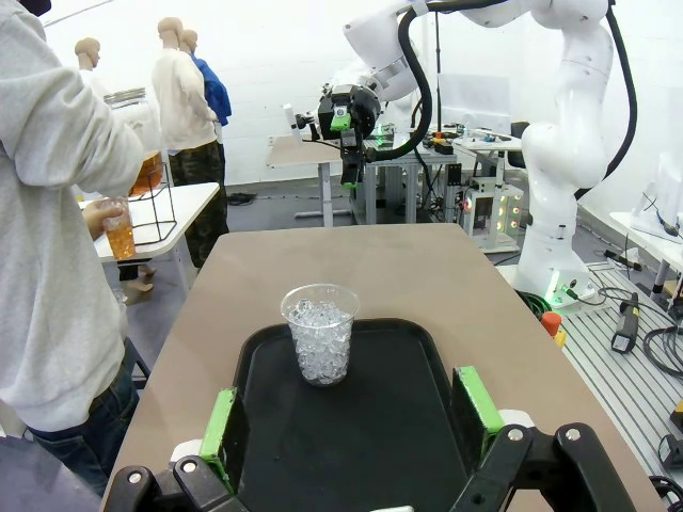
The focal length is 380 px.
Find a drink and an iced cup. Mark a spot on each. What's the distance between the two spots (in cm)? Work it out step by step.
Drink: at (153, 170), depth ≈ 79.9 cm
Iced cup: at (318, 312), depth ≈ 45.3 cm
Gap across the image ≈ 51.2 cm
Depth gap = 79.9 - 45.3 = 34.6 cm
Total distance = √(gap across the image² + depth gap²) = √(51.2² + 34.6²) = 61.8 cm
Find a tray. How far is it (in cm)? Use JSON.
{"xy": [366, 443], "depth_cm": 39.3}
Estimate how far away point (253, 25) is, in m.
3.353
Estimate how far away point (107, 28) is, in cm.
294.9
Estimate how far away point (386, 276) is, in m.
0.713
